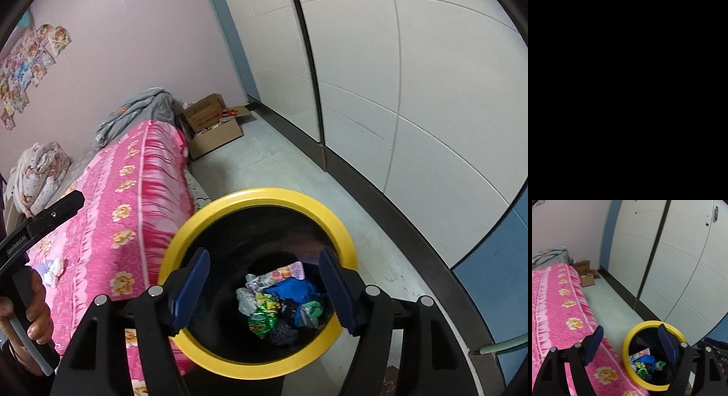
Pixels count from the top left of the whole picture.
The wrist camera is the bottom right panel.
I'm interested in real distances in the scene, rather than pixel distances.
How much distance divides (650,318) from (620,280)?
2.087ft

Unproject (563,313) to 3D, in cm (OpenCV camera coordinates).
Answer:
(-21.6, 4.7, 23.9)

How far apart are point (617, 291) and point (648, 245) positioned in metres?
0.817

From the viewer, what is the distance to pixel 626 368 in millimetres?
193

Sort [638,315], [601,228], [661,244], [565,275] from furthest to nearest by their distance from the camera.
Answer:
[601,228] > [638,315] > [661,244] > [565,275]

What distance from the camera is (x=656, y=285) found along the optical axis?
0.792 m

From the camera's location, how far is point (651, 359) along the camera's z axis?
39.7 centimetres

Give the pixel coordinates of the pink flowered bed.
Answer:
[547,308]

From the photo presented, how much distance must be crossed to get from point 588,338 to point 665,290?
740 mm

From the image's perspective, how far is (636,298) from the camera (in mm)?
1052

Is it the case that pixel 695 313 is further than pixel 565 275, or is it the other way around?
pixel 695 313

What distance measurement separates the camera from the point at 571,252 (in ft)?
3.855

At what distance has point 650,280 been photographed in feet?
2.712

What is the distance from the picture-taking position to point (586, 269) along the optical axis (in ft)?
4.213

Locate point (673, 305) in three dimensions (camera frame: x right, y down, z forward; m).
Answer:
(0.355, 0.062, 0.702)

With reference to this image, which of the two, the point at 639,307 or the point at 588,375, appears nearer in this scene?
the point at 588,375

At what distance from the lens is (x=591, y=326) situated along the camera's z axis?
26.5 cm

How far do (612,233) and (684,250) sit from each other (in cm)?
104.4
